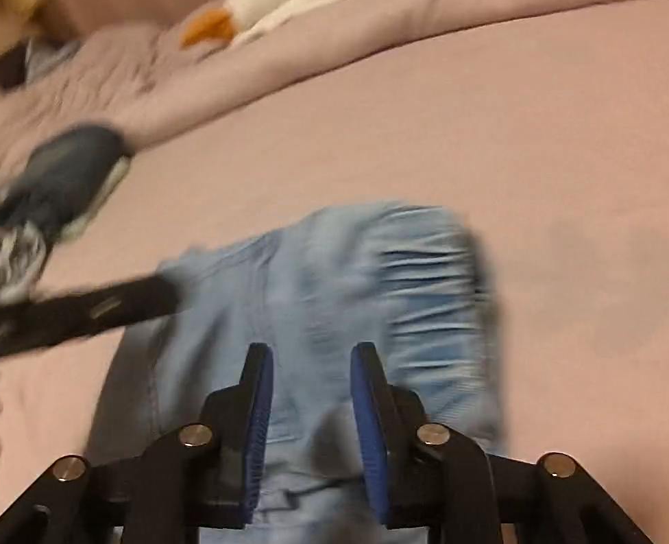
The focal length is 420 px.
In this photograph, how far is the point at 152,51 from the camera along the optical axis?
1.10 m

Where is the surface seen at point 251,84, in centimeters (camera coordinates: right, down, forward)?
(-12.3, -28.4, 58.8)

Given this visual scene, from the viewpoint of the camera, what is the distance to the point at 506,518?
66 millimetres

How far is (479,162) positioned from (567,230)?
9.7cm

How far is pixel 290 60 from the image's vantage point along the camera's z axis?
557mm

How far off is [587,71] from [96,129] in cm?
72.7

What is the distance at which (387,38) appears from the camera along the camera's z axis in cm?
51.4

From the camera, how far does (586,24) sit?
369mm

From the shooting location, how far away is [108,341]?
336mm

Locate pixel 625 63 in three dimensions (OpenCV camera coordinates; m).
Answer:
(0.280, -0.189, 0.293)

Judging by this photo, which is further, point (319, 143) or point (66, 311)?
point (319, 143)

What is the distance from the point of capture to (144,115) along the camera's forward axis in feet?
2.16

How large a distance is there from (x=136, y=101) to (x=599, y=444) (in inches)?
32.60

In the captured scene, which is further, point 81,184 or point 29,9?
point 29,9

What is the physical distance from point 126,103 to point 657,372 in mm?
911

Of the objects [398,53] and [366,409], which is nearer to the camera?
[366,409]

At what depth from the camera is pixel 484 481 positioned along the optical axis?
0.07 meters
